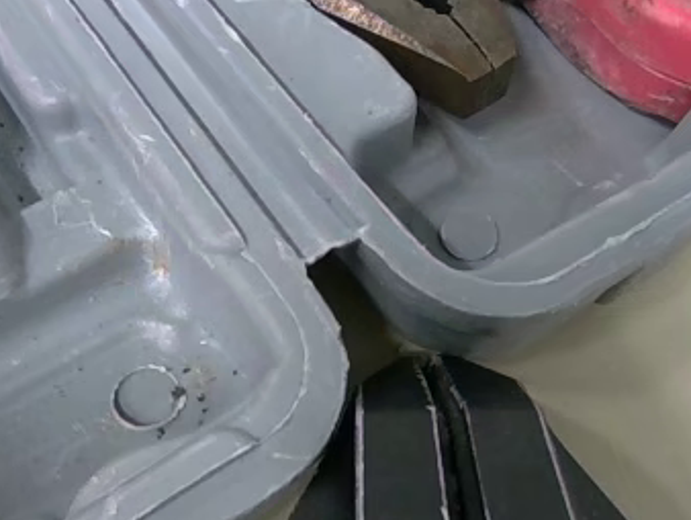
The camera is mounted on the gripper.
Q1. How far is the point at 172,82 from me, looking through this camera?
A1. 10.2 centimetres from the camera.

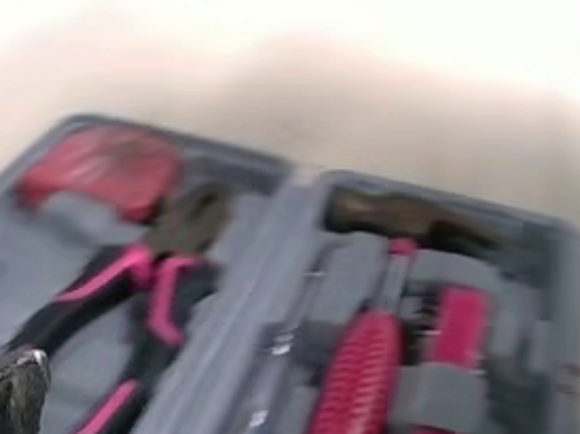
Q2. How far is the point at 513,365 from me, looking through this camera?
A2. 29.5 centimetres from the camera.

